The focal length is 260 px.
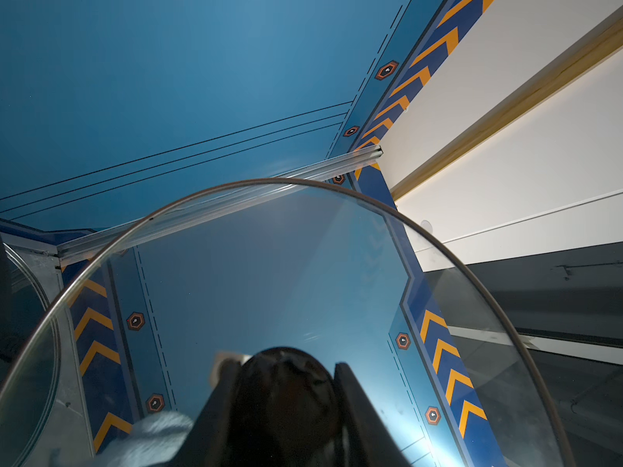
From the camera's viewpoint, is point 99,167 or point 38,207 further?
point 38,207

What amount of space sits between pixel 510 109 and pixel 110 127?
184.7 centimetres

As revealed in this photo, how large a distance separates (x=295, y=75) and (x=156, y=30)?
8.55 inches

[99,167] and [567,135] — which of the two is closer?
[99,167]

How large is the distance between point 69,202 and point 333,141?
2.047ft

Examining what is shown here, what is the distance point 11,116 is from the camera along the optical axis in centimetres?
28.2

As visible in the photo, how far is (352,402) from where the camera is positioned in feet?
0.244

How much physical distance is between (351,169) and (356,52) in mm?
445

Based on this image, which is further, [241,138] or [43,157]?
[241,138]

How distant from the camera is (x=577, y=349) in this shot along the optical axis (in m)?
1.606

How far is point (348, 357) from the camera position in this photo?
0.829 meters

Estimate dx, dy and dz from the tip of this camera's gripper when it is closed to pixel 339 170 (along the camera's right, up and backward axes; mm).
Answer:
(96, 243, -761)

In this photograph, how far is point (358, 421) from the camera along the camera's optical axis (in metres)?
0.069

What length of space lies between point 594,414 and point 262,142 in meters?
2.454

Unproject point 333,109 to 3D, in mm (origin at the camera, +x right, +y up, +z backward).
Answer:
(47, 256, -577)

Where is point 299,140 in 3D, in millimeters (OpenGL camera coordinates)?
(-33, 216, -641)

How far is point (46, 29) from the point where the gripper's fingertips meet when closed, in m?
0.360

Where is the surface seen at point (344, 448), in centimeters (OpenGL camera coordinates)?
(0.9, -5.9, -7.8)

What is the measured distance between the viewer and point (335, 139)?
72.9cm

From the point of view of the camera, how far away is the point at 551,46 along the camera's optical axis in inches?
49.36

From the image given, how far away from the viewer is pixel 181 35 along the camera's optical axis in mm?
284

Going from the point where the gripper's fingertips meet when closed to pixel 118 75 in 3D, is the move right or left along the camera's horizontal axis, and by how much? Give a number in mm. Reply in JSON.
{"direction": "left", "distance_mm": 226}

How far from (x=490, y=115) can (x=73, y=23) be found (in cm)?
191.3

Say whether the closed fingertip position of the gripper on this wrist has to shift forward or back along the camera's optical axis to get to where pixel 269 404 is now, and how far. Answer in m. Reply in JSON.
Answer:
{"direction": "back", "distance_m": 0.021}

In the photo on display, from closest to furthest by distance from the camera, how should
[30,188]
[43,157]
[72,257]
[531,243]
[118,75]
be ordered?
1. [118,75]
2. [43,157]
3. [30,188]
4. [72,257]
5. [531,243]

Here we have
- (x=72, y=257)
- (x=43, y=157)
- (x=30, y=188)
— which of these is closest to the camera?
(x=43, y=157)

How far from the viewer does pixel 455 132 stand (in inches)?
71.02
